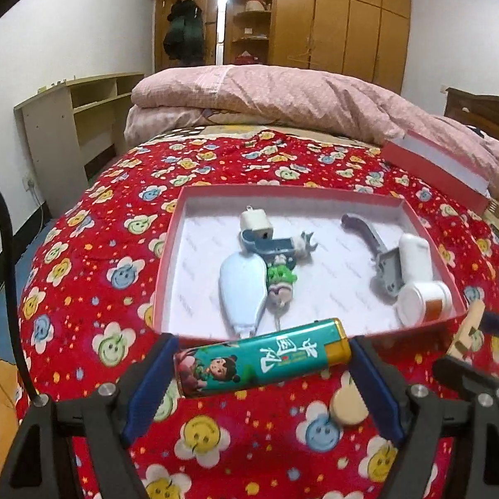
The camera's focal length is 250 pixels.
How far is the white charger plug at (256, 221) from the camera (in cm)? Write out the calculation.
Physical size ≈ 3.3 cm
Edges: (240, 218), (272, 225)
Apparent size = √((272 − 240)² + (225 − 218)²) = 33 px
Depth = focal length × physical size / apparent size = 250 × 3.3 / 33 = 25.0 cm
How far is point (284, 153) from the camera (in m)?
0.47
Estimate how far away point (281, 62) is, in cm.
207.2
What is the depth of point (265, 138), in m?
0.50
